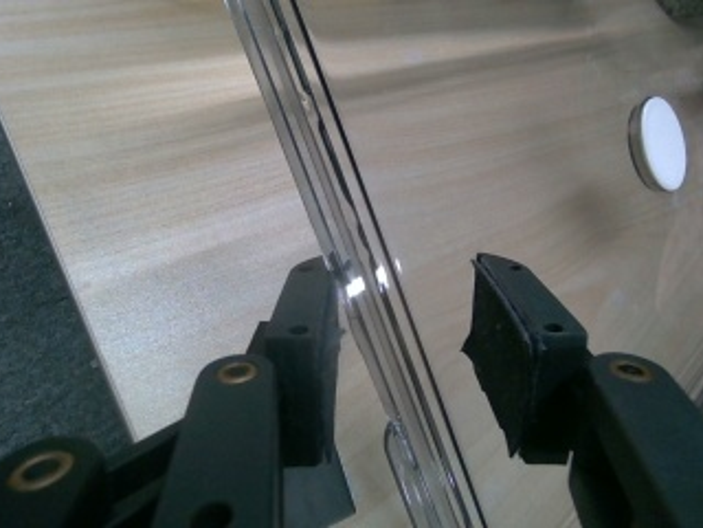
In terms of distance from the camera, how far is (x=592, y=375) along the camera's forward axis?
68mm

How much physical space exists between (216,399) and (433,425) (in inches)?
2.76

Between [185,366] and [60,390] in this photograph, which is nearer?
[185,366]

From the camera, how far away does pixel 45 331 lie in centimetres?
67.8

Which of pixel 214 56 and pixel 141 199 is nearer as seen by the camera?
pixel 141 199

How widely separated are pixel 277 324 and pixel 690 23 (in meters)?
0.428

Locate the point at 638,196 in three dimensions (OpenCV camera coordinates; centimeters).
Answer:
(14.1, -3.3, 23.0)

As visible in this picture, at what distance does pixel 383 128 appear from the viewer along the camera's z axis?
17.1cm

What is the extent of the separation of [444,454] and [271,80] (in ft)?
0.413

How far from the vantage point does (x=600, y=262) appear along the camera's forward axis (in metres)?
0.198

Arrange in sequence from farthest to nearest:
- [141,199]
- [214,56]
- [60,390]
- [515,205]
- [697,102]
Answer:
1. [60,390]
2. [697,102]
3. [515,205]
4. [214,56]
5. [141,199]

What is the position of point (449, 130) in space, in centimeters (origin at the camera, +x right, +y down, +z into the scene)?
(3.9, -5.2, 18.7)

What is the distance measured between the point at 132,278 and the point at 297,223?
4.6cm

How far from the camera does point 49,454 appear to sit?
0.056 metres

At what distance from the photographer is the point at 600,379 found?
0.219 feet

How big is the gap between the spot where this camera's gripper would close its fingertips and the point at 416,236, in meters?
0.047

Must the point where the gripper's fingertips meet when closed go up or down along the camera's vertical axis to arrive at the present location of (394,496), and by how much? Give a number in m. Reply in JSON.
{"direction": "down", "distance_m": 0.043}

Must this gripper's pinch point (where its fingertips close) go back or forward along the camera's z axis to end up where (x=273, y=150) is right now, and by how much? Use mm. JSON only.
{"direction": "forward", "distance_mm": 28}

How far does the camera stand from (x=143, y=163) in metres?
0.130

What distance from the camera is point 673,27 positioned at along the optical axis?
13.15 inches

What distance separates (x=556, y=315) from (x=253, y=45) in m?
0.136

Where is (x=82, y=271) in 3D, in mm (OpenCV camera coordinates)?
(-55, 2, 98)

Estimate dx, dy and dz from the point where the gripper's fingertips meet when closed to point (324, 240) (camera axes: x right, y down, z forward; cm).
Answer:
(-1.9, -1.4, 1.3)

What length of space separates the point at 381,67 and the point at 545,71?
0.341 feet

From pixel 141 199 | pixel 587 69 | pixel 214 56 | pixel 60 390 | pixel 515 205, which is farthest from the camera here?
pixel 60 390

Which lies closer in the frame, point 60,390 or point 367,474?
point 367,474

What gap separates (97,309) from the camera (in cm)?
9.4
